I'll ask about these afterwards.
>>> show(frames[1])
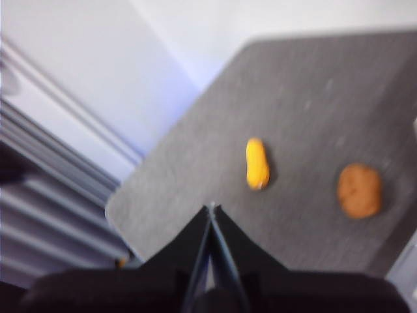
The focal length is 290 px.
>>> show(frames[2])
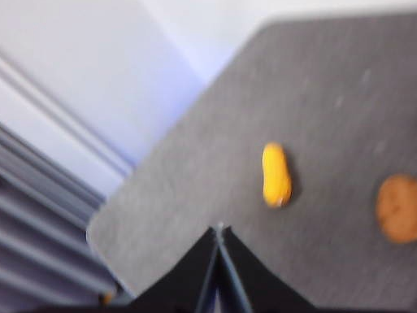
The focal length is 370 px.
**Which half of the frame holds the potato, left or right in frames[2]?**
right

